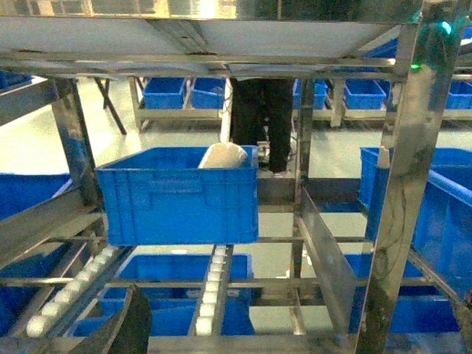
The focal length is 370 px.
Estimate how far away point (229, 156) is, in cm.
97.3
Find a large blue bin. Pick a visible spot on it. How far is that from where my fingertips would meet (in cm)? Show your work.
Where the fingertips would meet: at (307, 307), depth ≈ 10.0 cm
Large blue bin: at (161, 200), depth ≈ 73.5 cm
Forward = object depth - fingertip depth = 73.5 - 10.0 = 63.5 cm
Right of the fingertips ≈ -23.6 cm
Down from the fingertips ≈ -7.1 cm
Straight-line distance = √(forward² + right² + down²) = √(63.5² + (-23.6)² + (-7.1)²) = 68.1 cm
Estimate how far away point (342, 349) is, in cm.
47.9
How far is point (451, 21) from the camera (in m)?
0.277
